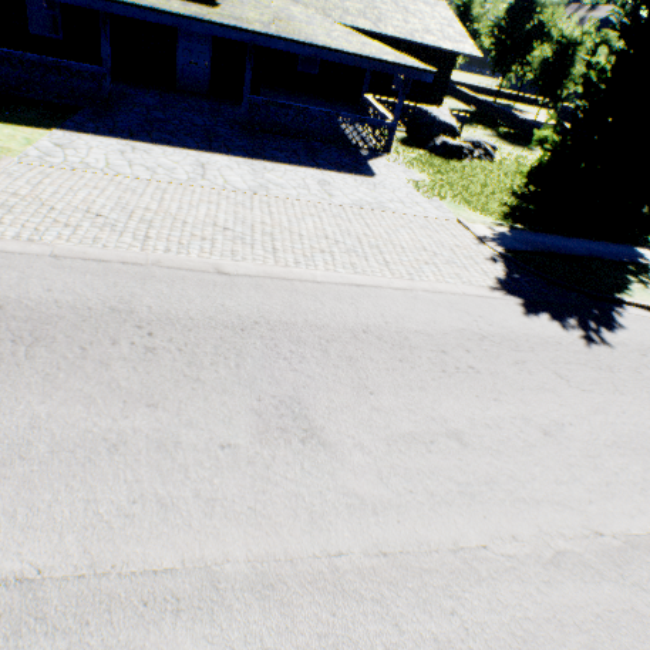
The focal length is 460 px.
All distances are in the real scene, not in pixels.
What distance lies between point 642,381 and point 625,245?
22.3 ft

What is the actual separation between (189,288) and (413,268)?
163 inches

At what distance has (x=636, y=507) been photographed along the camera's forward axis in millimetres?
5047

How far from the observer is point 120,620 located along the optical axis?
3471 mm

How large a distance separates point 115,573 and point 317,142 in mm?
13775

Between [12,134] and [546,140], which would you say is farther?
[546,140]

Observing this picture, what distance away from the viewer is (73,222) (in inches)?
297

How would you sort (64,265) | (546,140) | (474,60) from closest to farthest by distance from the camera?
(64,265)
(546,140)
(474,60)

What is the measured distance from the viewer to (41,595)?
11.5 feet

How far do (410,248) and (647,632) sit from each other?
6.75 m

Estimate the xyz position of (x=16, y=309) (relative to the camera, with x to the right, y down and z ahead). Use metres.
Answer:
(-3.73, -0.22, 5.72)

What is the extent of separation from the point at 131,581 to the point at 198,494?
0.79m

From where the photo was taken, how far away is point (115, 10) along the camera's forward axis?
11494 millimetres

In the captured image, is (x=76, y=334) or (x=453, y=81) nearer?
(x=76, y=334)

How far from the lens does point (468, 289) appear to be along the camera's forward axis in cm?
830

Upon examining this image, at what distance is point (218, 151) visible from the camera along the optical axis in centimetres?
1207

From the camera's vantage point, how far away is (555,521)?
4727mm

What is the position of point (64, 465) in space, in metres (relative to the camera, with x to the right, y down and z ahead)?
(-2.27, 1.21, 4.27)

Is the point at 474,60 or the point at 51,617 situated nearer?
the point at 51,617

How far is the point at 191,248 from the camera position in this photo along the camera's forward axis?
24.9 ft

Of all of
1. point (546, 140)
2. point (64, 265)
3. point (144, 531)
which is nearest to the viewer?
point (144, 531)

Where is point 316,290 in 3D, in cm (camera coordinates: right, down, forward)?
(-12, -58, 732)

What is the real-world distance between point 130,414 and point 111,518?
1.09m
